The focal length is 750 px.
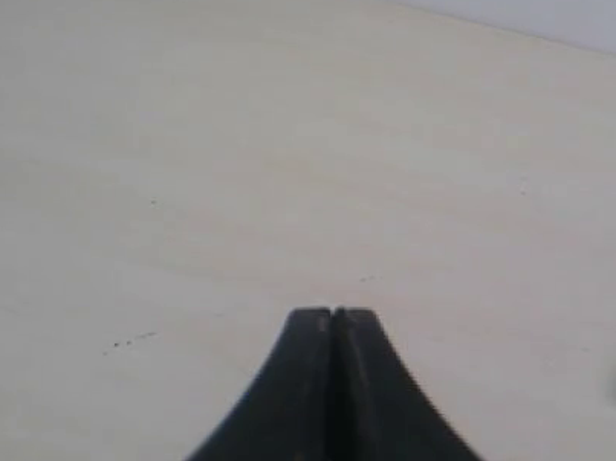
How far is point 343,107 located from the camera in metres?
0.505

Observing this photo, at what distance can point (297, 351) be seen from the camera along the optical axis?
0.101 meters

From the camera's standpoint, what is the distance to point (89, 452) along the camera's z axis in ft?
0.964

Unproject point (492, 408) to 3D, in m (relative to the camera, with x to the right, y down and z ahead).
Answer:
(0.081, 0.077, 0.337)

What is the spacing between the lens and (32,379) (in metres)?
0.314

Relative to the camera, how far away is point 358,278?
1.260 feet

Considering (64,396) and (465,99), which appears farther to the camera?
(465,99)

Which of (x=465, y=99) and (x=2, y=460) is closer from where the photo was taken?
(x=2, y=460)

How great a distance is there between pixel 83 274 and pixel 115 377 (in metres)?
0.062

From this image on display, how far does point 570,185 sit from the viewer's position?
1.569 ft

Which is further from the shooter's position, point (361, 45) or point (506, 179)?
point (361, 45)

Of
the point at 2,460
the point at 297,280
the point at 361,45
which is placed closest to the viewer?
the point at 2,460

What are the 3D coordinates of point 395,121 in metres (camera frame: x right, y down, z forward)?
(0.059, -0.074, 0.503)

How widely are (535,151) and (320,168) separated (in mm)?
157

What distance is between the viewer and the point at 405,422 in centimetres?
8.5

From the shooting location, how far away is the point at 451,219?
1.417ft

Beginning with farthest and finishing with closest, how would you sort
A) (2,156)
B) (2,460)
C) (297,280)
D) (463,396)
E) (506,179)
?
(506,179) > (2,156) > (297,280) > (463,396) > (2,460)

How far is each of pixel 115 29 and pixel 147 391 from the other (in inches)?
12.31

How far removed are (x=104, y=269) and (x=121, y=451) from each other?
96mm

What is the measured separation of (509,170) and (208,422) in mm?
265

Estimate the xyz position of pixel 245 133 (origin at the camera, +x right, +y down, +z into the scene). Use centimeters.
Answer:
(-3.9, -6.0, 46.4)

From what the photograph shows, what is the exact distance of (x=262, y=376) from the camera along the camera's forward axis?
96mm

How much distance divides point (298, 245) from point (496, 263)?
10.8 cm
